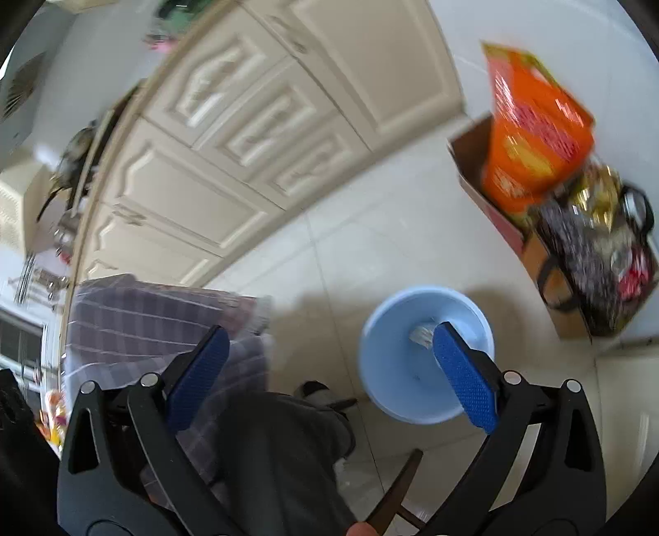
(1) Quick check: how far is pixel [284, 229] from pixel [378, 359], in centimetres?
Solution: About 75.0 cm.
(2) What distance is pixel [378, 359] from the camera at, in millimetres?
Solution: About 494 mm from the camera.
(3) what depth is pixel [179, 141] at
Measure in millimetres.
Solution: Depth: 610 mm.
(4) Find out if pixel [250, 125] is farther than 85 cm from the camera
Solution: No.
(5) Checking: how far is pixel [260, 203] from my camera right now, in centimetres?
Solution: Close to 93.1 cm.
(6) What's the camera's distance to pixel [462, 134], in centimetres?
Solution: 55.7 cm, roughly.
